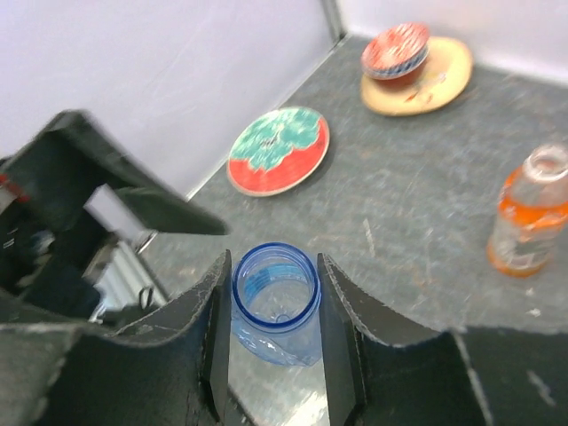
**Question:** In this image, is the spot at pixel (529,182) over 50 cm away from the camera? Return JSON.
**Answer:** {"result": false}

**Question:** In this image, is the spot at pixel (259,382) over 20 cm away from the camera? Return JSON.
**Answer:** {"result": true}

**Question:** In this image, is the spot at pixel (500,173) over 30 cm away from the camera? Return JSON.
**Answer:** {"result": true}

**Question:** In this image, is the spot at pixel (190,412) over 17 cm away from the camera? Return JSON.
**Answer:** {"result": false}

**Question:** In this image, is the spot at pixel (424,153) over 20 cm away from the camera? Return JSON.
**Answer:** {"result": true}

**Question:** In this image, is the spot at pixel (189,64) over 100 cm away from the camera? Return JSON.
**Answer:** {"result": false}

